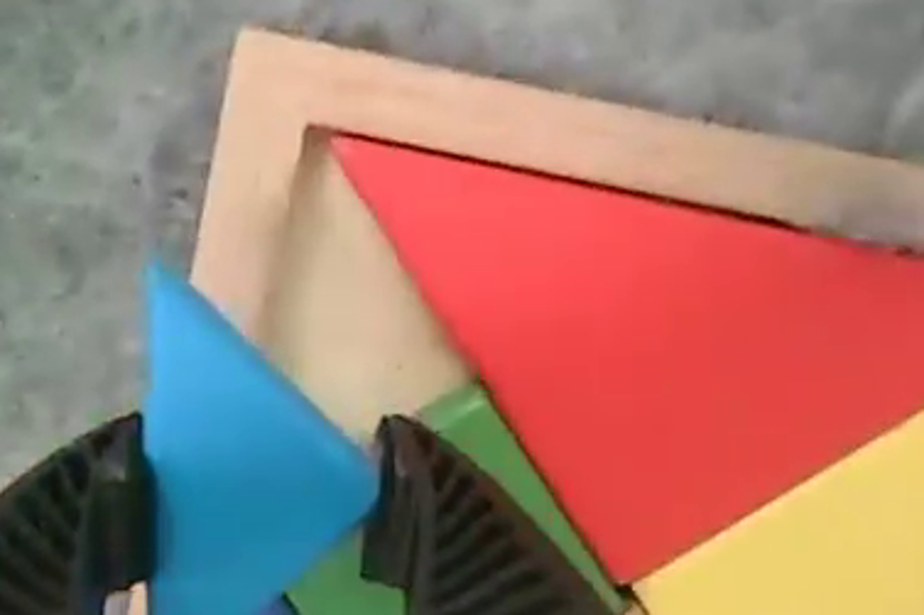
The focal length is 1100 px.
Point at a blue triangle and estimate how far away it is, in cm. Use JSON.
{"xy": [261, 483], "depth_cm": 11.5}
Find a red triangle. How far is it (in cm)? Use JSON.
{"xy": [680, 356], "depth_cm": 13.5}
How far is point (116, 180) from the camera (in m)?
0.142
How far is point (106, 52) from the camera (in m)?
0.140
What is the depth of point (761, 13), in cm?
13.9
